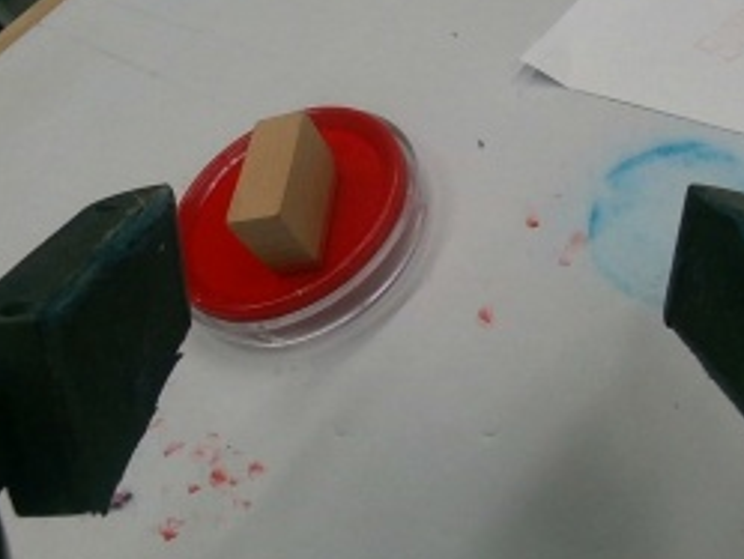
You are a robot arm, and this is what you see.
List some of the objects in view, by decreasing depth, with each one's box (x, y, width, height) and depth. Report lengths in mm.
1. red ink pad: [179, 108, 245, 239]; 172 mm
2. wooden block: [227, 111, 108, 161]; 154 mm

